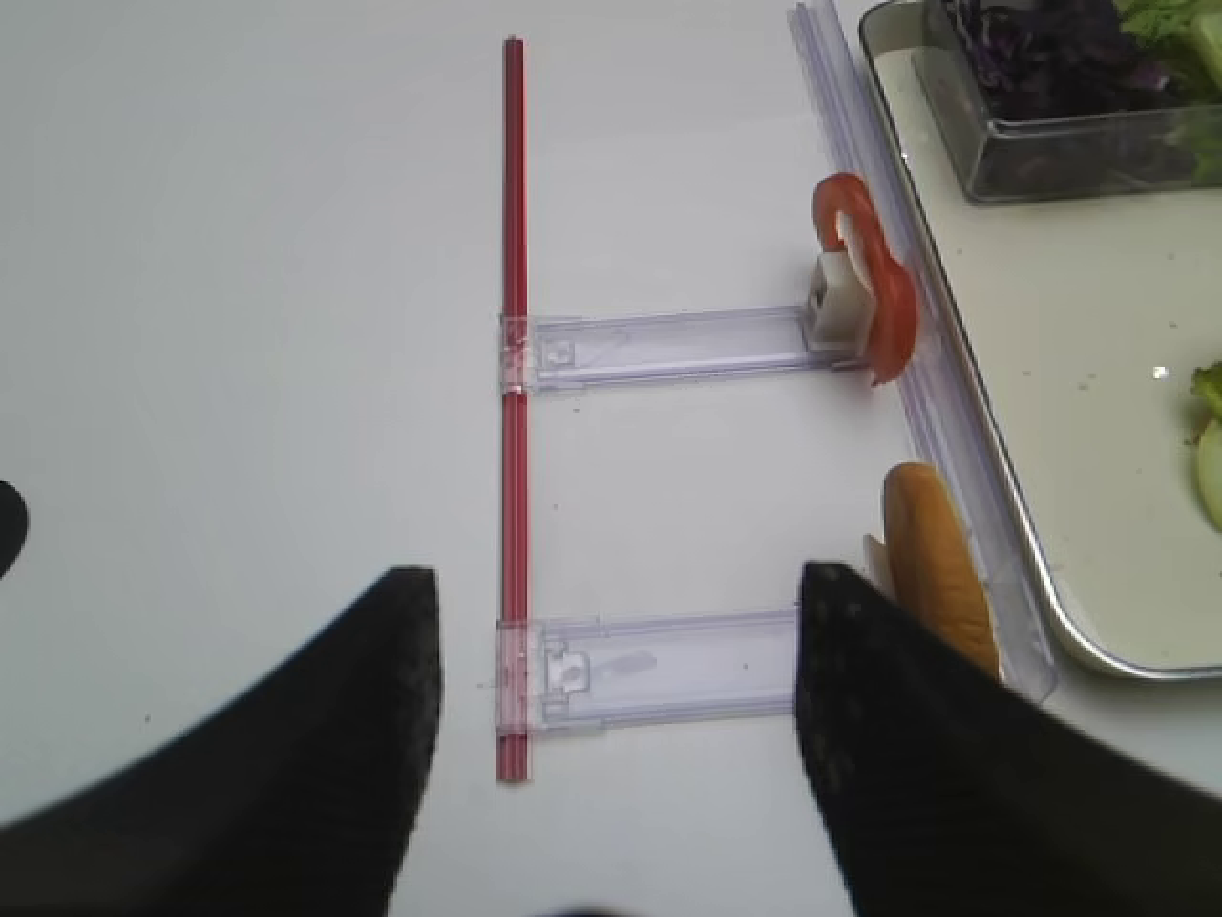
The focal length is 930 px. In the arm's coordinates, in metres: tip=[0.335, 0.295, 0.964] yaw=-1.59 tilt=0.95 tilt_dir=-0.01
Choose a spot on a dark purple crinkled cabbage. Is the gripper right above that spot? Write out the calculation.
Dark purple crinkled cabbage: pixel (1051, 58)
Spot straight below the gripper: (617, 866)
Offset right in the picture ≈ 0.211 m
Offset up in the picture ≈ 0.346 m
Picture right, in the arm's axes = (cos(yaw), sin(yaw)) = (cos(-1.59), sin(-1.59)) = (-0.019, -1.000)
Picture up, in the arm's axes = (-sin(yaw), cos(yaw)) = (1.000, -0.019)
Move = offset right · picture right + offset up · picture up = 0.211 · (-0.019, -1.000) + 0.346 · (1.000, -0.019) = (0.342, -0.218) m
Target = tip + move = (0.335, 0.295) + (0.342, -0.218) = (0.677, 0.077) m
Distance to move = √(0.342² + (-0.218)²) = 0.406 m
Lined up (within 0.02 m)? 0.406 ≥ 0.02, so no
